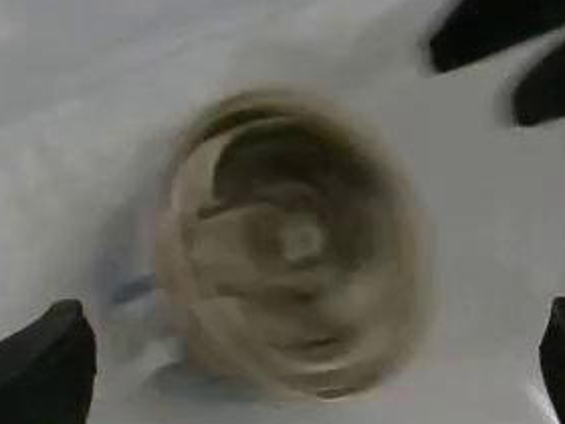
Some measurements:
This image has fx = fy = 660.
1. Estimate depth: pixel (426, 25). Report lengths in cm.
Roughly 35.0cm from the viewpoint.
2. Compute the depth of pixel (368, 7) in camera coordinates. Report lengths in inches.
I'd estimate 12.9in.
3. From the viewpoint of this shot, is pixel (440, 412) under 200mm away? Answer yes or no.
no
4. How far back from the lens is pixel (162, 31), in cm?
Approximately 24.6cm.
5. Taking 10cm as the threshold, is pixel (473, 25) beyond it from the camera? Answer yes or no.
yes
